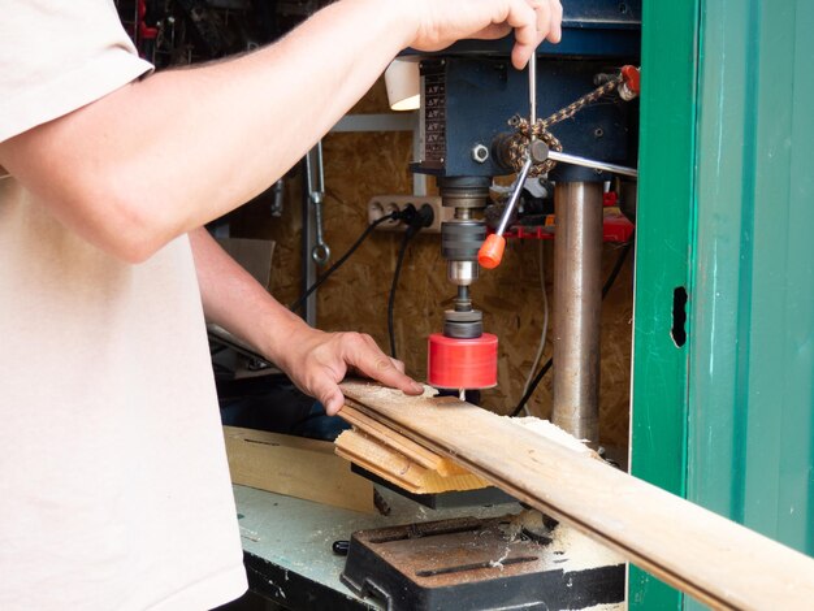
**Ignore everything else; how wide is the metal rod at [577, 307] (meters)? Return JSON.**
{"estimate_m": 0.06}

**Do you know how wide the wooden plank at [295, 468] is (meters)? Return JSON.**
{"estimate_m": 0.08}

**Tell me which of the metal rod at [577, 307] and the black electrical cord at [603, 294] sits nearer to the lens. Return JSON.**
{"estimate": "metal rod"}

